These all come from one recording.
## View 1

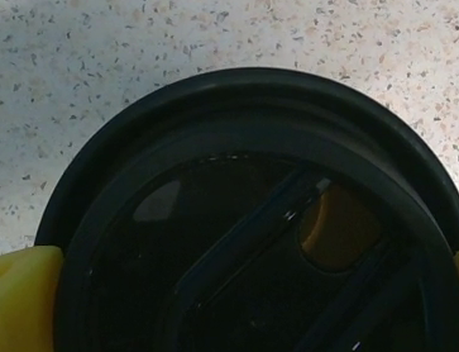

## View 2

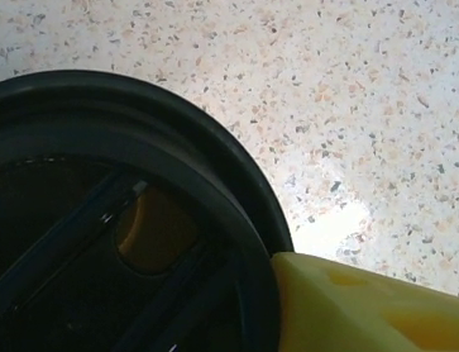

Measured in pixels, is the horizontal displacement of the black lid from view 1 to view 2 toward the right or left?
left

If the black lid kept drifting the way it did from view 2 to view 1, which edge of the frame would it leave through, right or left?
right

